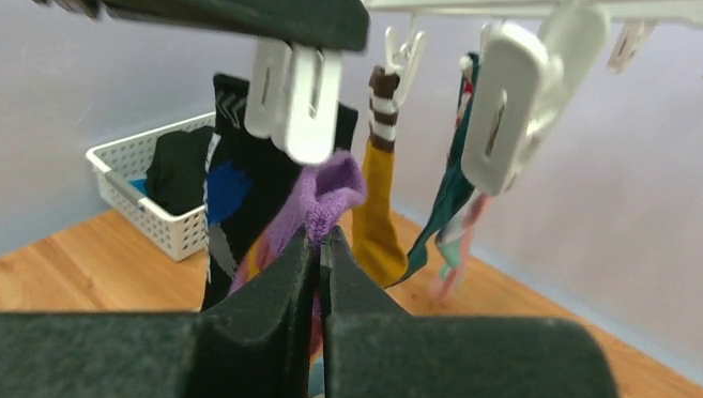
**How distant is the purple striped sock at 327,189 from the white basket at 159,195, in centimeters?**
Roughly 55.1cm

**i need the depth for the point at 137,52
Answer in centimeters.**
Roughly 63.9cm

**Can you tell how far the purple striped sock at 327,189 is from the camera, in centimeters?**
Roughly 15.1cm

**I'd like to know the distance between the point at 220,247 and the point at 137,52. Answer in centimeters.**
Roughly 52.0cm

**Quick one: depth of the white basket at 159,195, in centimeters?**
Roughly 63.6cm

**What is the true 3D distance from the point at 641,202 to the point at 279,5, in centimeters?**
Roughly 63.0cm

